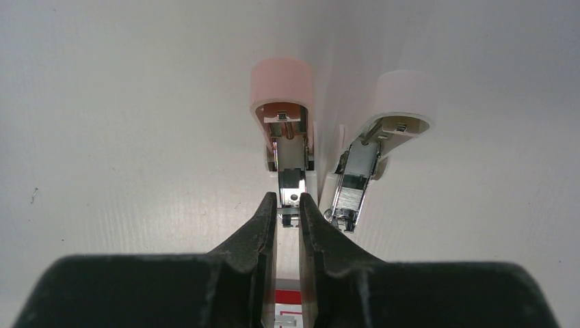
What's the camera's distance to the spot at column 206, row 144?
A: 33 cm
B: 17 cm
B
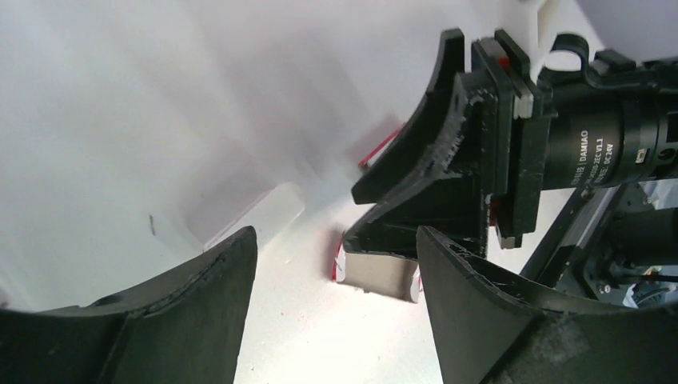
What's the camera's distance to the spot at column 95, row 170?
A: 11 cm
B: 37 cm
C: 20 cm
C
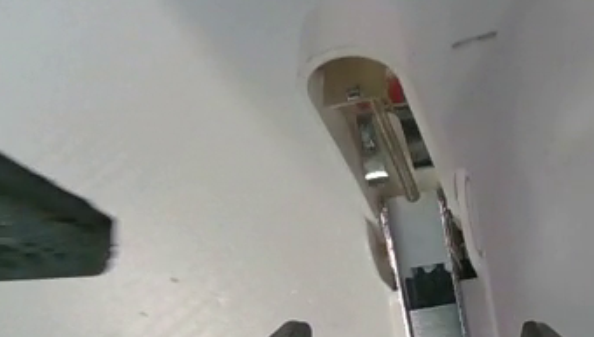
What's the camera's distance to the spot at column 318, row 262?
A: 37 cm
B: 65 cm
C: 21 cm
D: 113 cm
C
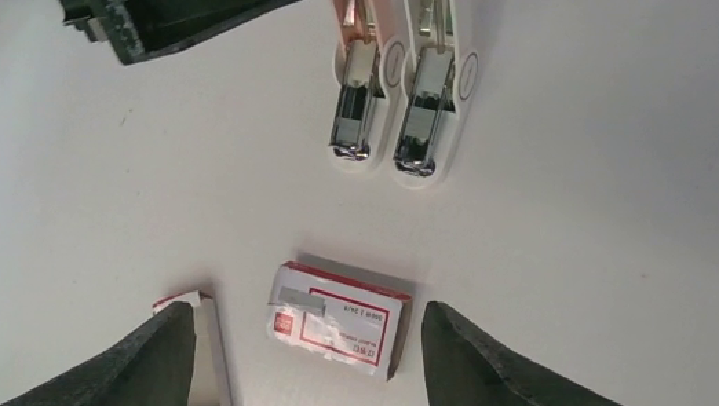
What's the camera's distance to the spot at column 168, row 222?
A: 34 cm
B: 62 cm
C: 114 cm
D: 209 cm
A
